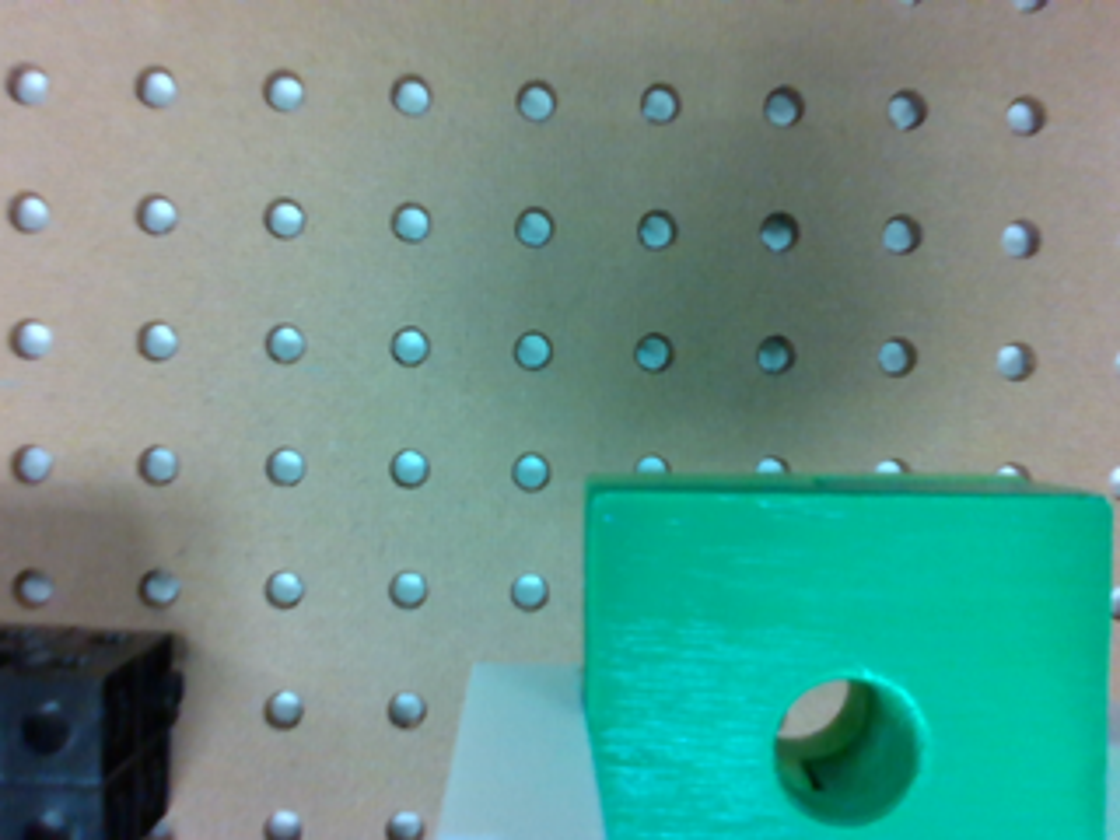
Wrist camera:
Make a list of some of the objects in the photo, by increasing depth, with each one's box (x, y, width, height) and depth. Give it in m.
black plastic block: [0, 626, 182, 162], 0.184 m
black plastic block: [0, 738, 168, 102], 0.198 m

